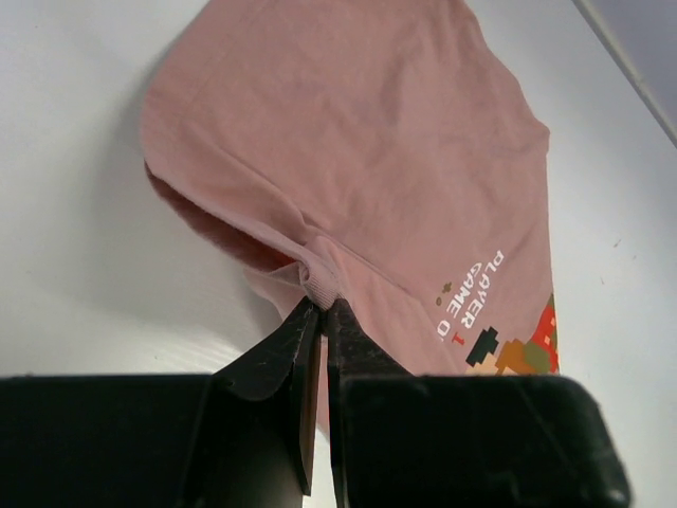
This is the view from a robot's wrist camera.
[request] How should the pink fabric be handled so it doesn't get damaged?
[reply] Keep a gentle but firm pinch on the edge and move it slowly so the cloth doesn't stretch or snag.
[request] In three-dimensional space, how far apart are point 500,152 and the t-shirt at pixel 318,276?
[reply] 31.2 centimetres.
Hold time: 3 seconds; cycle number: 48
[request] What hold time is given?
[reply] The hold time is 3 seconds.
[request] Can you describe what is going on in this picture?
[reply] A black two-fingered gripper is pinching the edge of a dusty pink garment above a plain white surface. The fabric is partly bunched and spread out, and a printed design with lettering shows on its right side.
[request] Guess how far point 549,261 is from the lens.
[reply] 41.8 centimetres.
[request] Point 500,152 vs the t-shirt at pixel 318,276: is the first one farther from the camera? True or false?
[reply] True.
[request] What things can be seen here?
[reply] A pink printed garment, a black gripper and a white surface are in view.
